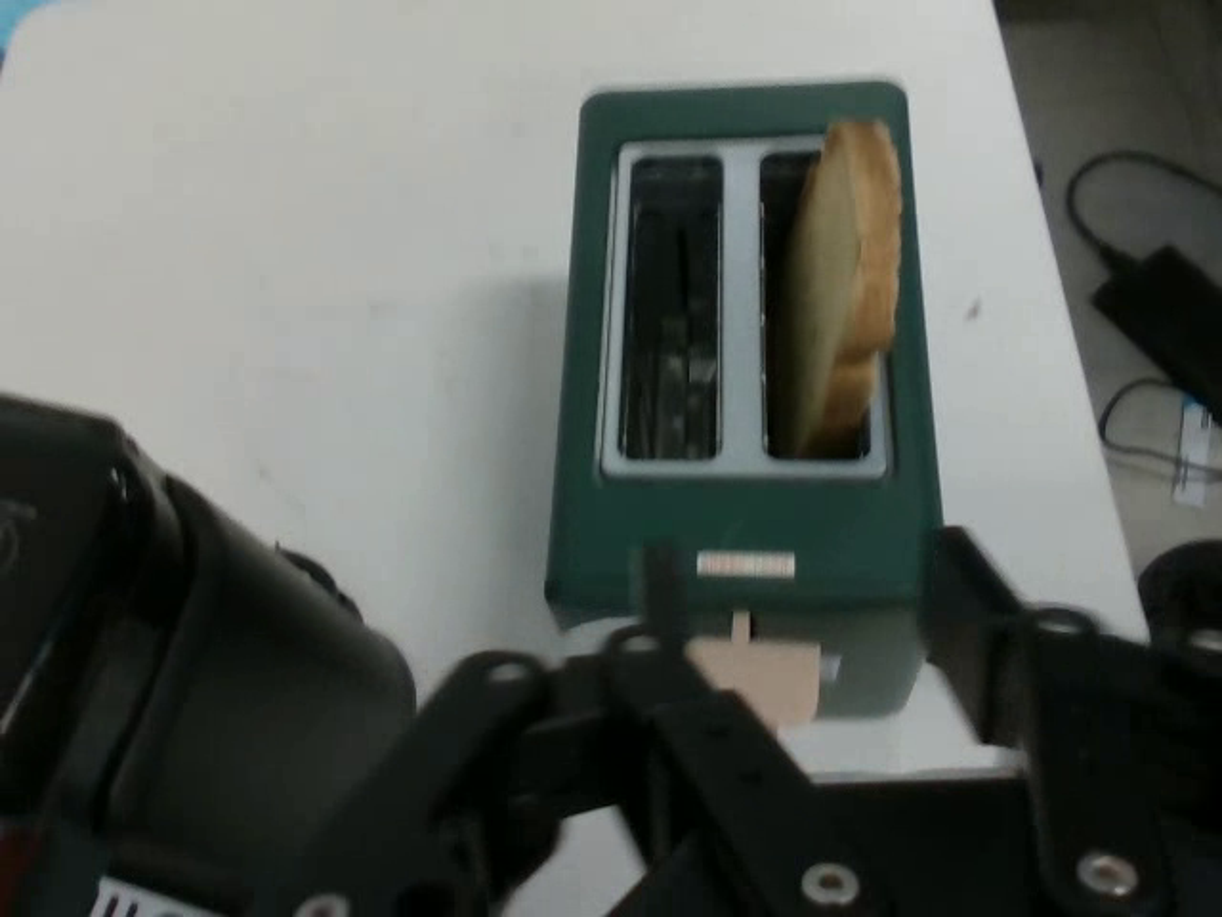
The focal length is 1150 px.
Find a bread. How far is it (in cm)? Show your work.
Position in the image: (842, 258)
Endpoints: (827, 456), (853, 122)
Size in pixels = √((853 − 827)² + (456 − 122)²) = 335 px
Real size ≈ 11.1 cm
Distance from the camera = focal length × real size ÷ size in pixels = 1150 × 11.1 ÷ 335 = 38.1 cm
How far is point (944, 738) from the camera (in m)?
0.488
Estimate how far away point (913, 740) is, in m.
0.488
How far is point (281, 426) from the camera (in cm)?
59.6
